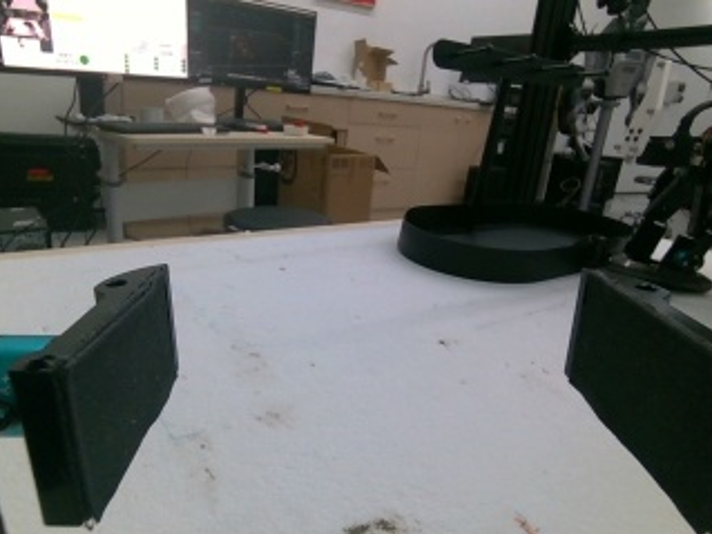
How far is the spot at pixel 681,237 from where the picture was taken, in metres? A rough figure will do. 0.41
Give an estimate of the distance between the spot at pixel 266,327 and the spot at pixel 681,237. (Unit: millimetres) 348
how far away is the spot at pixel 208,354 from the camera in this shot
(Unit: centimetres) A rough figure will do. 27
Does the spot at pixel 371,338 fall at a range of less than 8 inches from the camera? no
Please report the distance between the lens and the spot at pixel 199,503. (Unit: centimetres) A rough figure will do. 17
